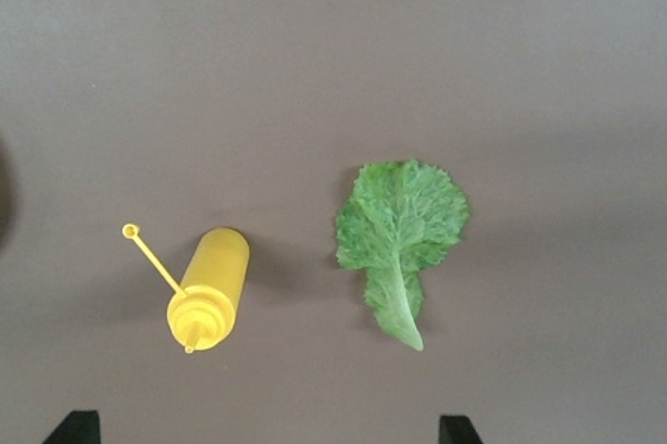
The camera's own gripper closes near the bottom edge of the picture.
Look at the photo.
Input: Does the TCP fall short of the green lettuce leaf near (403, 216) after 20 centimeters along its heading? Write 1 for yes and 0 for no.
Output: 1
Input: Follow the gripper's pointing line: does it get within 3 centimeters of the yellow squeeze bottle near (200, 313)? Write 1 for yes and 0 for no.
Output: 0
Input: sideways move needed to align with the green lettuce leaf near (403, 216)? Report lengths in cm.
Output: 9.4 centimeters right
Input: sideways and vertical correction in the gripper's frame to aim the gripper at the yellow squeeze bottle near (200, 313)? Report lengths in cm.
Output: 6.3 centimeters left, 3.1 centimeters down
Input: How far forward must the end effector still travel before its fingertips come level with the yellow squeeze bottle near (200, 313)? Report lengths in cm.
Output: 22.5 centimeters
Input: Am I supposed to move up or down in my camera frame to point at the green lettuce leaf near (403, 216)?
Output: up
